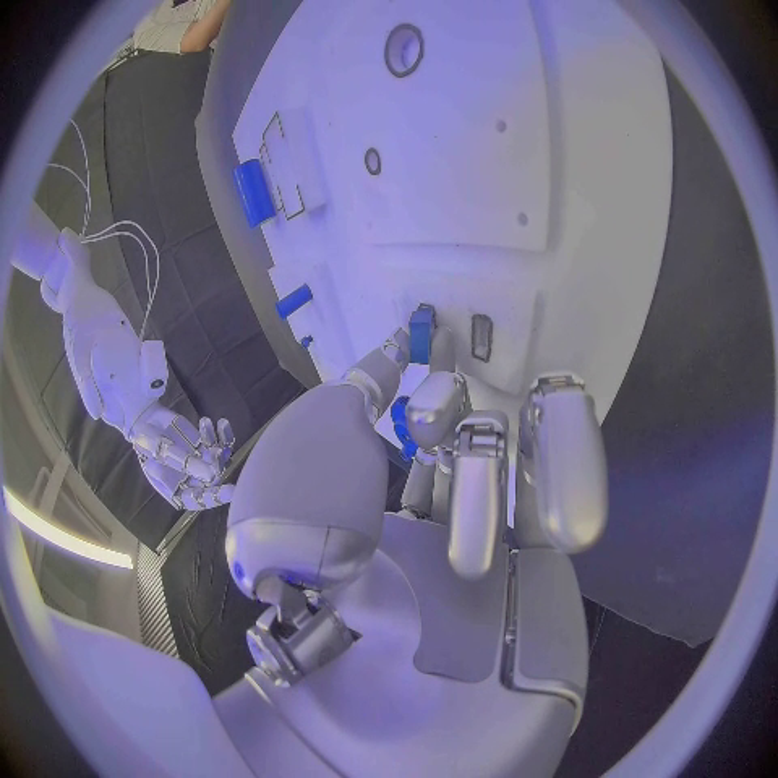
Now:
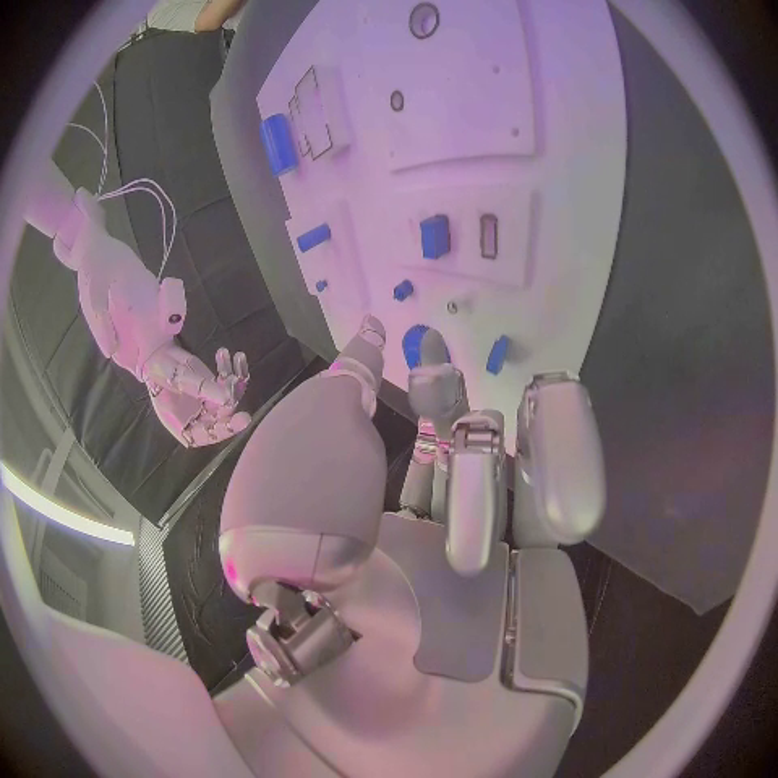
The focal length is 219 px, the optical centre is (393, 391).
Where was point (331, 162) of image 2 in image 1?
[308, 219]
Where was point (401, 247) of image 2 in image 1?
[385, 325]
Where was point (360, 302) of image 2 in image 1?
[346, 366]
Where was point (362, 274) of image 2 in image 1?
[347, 340]
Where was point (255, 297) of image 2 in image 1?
[247, 323]
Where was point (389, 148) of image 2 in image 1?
[367, 218]
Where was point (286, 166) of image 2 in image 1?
[263, 217]
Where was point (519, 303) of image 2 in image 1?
[513, 402]
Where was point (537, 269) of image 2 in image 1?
[535, 374]
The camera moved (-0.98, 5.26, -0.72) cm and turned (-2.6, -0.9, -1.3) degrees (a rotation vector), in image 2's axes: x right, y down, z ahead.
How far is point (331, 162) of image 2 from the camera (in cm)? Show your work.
Same point in image 1: (308, 219)
Lens distortion: too large to triangulate
Estimated depth: about 17.8 cm
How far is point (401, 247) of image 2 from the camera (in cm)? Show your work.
Same point in image 1: (385, 325)
Lens distortion: too large to triangulate
Estimated depth: about 18.0 cm
